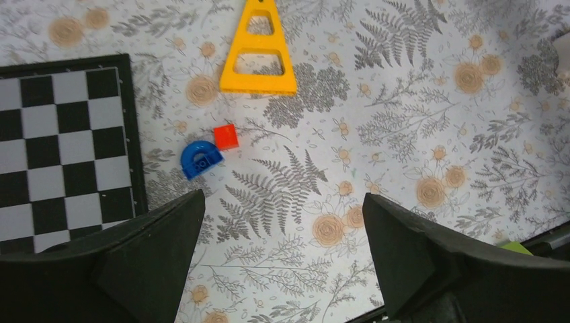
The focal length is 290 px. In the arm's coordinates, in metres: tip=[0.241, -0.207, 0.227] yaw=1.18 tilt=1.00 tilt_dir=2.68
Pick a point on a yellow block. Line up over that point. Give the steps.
Yellow block: pixel (250, 44)
Spot straight below the gripper: (266, 201)
Gap right in the picture ≈ -0.023 m
Gap up in the picture ≈ 0.195 m
Picture right, in the arm's axes = (cos(yaw), sin(yaw)) = (cos(1.18), sin(1.18)) = (0.381, 0.925)
Picture up, in the arm's axes = (-sin(yaw), cos(yaw)) = (-0.925, 0.381)
Move = gap right × picture right + gap up × picture up = -0.023 × (0.381, 0.925) + 0.195 × (-0.925, 0.381) = (-0.189, 0.053) m
New position = tip + move = (0.241, -0.207) + (-0.189, 0.053) = (0.052, -0.154) m
Distance to move = √((-0.189)² + 0.053²) = 0.196 m
Lined up already (within 0.02 m)? 0.196 ≥ 0.02, so no
